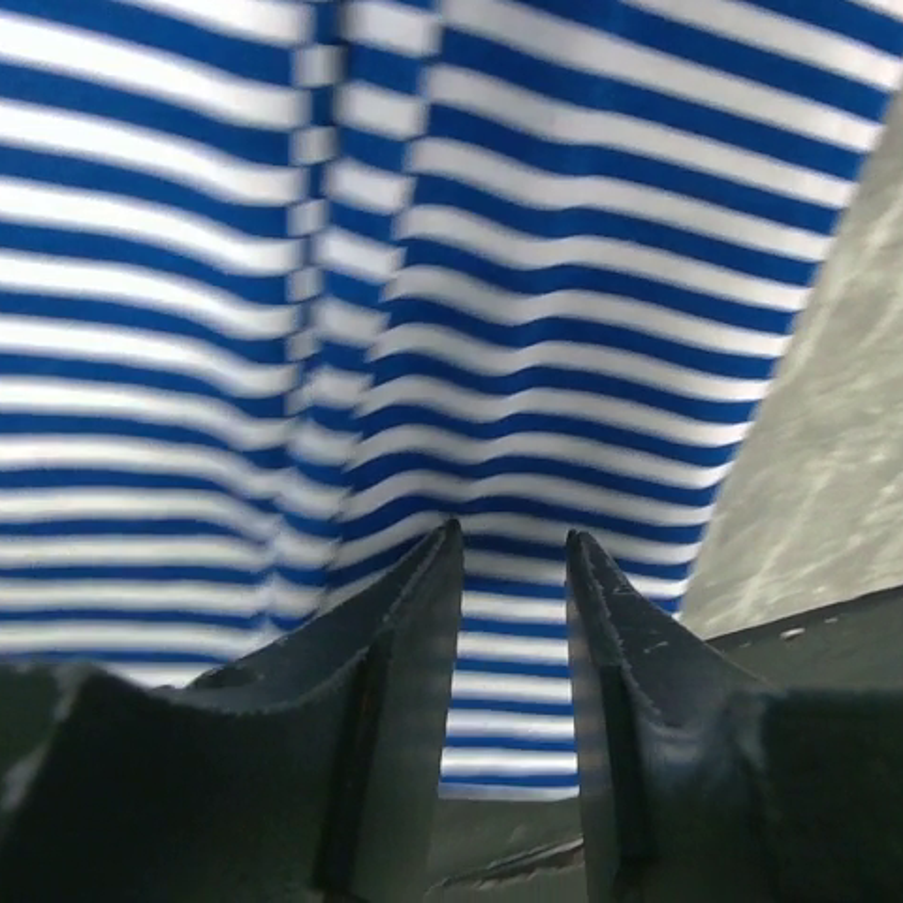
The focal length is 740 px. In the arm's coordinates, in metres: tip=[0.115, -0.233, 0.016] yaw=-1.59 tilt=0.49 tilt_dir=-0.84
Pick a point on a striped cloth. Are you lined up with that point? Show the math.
Striped cloth: pixel (290, 301)
Going straight down, the gripper lands at: (511, 543)
Error right in the image ~ -0.034 m
Error up in the image ~ 0.054 m
Image right, in the arm's axes = (cos(yaw), sin(yaw)) = (cos(-1.59), sin(-1.59)) = (-0.019, -1.000)
Image up, in the arm's axes = (-sin(yaw), cos(yaw)) = (1.000, -0.019)
Move = error right * image right + error up * image up = -0.034 * (-0.019, -1.000) + 0.054 * (1.000, -0.019) = (0.055, 0.033) m
New position = tip + move = (0.115, -0.233) + (0.055, 0.033) = (0.170, -0.200) m
Length of the move = sqrt(0.055**2 + 0.033**2) = 0.064 m
Lined up (within 0.02 m)? 0.064 >= 0.02, so no
